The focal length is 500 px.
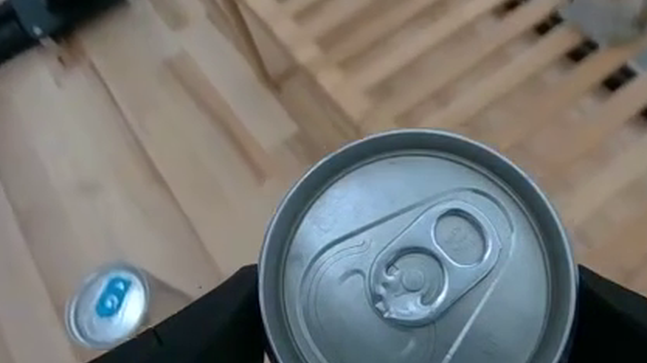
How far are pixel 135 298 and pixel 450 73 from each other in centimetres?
22.6

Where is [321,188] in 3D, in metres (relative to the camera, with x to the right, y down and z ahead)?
(0.000, 0.001, 0.100)

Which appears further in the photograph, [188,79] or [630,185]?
[188,79]

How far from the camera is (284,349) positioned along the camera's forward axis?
0.091 m

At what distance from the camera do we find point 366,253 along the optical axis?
9.4cm

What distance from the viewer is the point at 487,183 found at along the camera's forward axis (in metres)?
0.096

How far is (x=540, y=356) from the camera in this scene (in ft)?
0.277

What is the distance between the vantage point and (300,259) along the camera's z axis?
9.6 centimetres

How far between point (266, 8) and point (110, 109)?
0.286m

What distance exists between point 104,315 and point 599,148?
29.1 cm

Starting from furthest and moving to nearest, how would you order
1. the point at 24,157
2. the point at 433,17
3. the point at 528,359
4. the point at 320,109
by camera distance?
1. the point at 24,157
2. the point at 320,109
3. the point at 433,17
4. the point at 528,359

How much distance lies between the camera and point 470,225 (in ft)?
0.307

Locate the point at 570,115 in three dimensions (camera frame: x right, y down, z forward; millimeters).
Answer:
(134, -36, 261)

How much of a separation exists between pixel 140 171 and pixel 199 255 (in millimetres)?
117

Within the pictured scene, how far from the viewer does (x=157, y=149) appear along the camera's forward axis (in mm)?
517

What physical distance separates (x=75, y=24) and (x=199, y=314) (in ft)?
2.072

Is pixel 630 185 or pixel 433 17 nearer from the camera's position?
pixel 630 185

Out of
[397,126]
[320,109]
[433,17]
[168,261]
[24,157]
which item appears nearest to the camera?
[397,126]

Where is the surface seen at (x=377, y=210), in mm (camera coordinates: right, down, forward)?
(11, 6, 97)

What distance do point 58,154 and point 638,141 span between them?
1.719 ft

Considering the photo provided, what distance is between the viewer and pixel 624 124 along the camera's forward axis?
25.2 centimetres

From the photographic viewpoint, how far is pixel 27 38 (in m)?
0.611

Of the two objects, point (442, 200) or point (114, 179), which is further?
point (114, 179)
